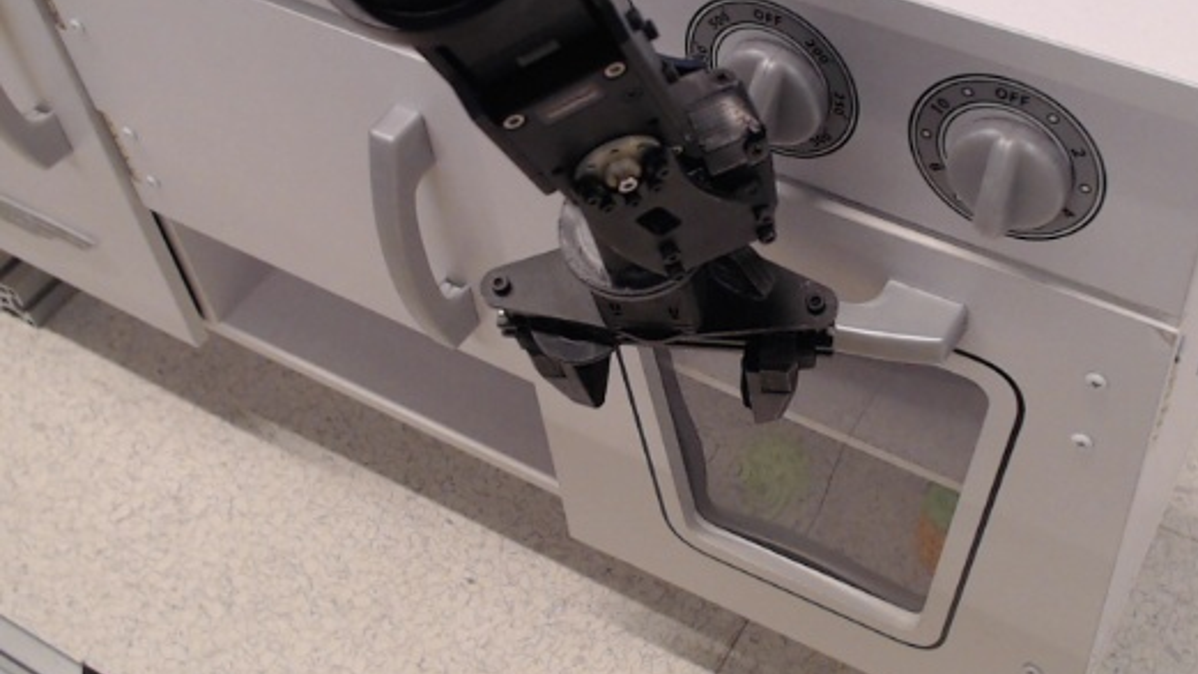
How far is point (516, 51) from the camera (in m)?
0.26
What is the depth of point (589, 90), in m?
0.27
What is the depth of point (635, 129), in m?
0.29
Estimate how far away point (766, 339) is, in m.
0.41
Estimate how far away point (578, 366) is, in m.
0.42
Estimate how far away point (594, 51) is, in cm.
26.8
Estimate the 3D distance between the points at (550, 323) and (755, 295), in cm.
6.3
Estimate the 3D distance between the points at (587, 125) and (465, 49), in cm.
3.4
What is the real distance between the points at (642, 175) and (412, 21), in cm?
8.2
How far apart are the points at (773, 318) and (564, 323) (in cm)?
6.6
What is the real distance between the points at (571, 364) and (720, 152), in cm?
11.6
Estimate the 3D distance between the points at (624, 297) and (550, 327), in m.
0.07
